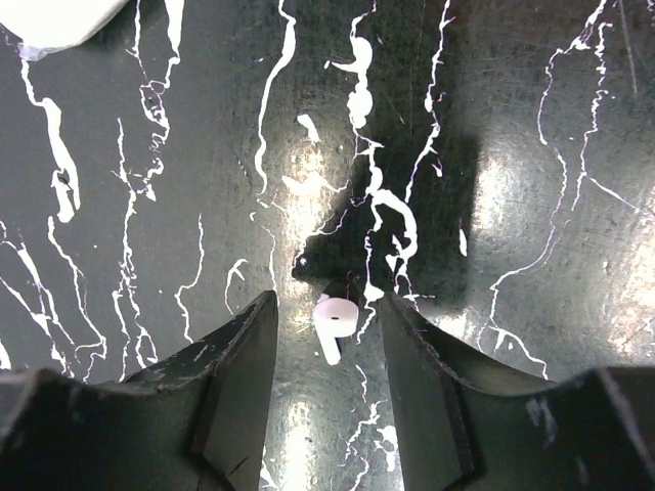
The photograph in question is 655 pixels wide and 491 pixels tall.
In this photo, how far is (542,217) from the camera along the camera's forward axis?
13.7cm

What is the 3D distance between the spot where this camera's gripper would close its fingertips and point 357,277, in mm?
18

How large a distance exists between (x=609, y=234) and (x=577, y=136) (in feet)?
0.117

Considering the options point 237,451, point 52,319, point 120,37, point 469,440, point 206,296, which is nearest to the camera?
point 469,440

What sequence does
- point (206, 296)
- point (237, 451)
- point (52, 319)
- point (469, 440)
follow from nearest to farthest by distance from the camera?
1. point (469, 440)
2. point (237, 451)
3. point (206, 296)
4. point (52, 319)

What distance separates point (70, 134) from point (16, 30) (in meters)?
0.040

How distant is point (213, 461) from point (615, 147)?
143mm

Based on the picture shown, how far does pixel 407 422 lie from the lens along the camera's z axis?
3.89 inches

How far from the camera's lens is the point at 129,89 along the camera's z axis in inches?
6.03

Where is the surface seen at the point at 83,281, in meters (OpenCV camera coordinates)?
(-0.118, 0.015, 0.189)

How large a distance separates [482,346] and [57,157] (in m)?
0.193

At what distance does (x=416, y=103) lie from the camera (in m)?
0.134

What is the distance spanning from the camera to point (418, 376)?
8.6 centimetres

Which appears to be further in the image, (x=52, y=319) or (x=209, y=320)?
(x=52, y=319)

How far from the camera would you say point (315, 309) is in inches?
6.21

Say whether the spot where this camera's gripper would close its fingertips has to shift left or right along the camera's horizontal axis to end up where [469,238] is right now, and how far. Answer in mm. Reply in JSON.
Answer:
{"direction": "right", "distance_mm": 51}

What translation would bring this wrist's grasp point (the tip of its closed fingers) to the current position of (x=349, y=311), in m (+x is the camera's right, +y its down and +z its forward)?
(0.009, 0.005, 0.007)

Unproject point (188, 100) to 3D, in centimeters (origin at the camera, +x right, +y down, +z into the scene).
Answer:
(-5.4, -5.6, 15.0)

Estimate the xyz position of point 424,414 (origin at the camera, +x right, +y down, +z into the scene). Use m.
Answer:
(0.019, 0.034, 0.081)

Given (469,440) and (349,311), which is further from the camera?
(349,311)

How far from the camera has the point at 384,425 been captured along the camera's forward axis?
7.06 inches

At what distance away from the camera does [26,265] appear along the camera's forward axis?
19.3 centimetres

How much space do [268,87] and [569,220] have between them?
0.114 meters

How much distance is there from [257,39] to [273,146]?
37 mm

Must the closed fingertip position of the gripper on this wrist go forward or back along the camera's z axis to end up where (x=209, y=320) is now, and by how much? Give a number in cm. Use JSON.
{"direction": "forward", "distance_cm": 3.2}

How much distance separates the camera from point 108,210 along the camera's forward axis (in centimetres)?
17.3
